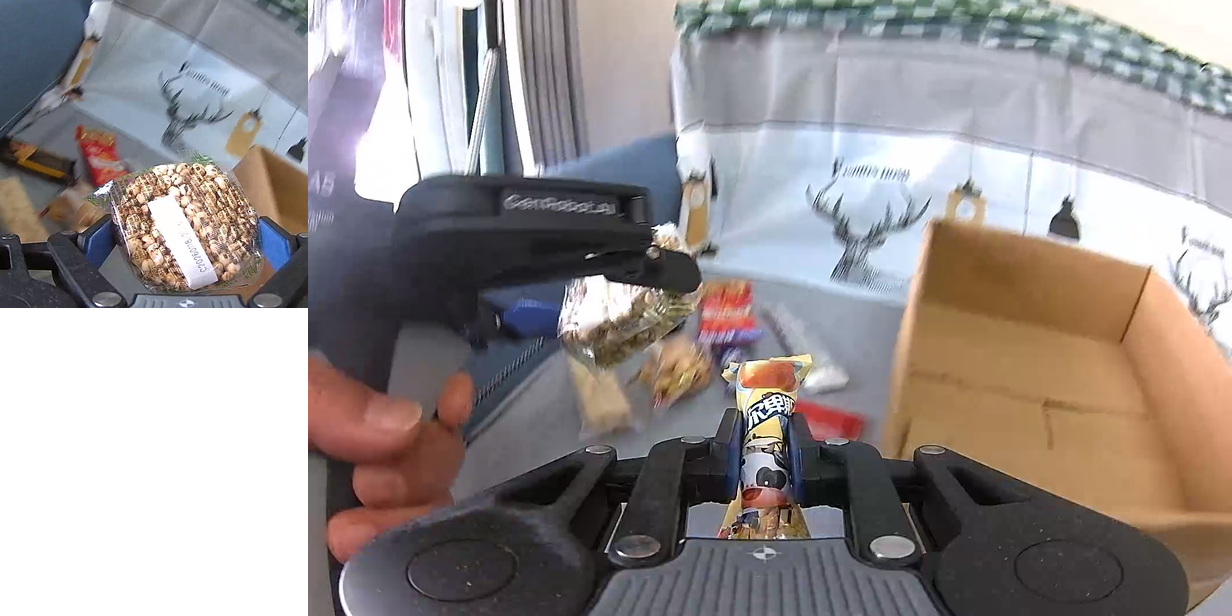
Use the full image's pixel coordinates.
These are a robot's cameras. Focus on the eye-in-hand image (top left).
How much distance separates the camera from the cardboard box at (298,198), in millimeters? About 488 mm.
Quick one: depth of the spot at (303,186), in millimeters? It's 471 mm away.
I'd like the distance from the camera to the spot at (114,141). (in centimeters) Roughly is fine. The spot at (114,141) sits about 47 cm away.
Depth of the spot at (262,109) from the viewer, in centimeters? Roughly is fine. It's 63 cm away.
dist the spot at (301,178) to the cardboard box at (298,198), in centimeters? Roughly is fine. Looks like 5 cm.
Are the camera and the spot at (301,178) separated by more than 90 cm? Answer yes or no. no
